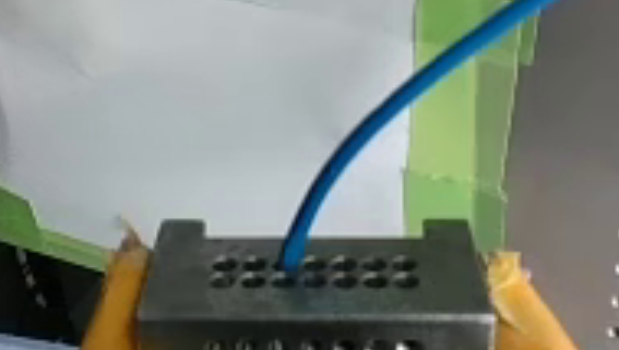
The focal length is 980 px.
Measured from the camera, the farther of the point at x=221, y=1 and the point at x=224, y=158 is the point at x=224, y=158.
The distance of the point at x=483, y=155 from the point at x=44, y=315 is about 28 inches.
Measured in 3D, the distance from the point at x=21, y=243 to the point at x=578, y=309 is 14 inches.
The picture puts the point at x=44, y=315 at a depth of 39 inches.
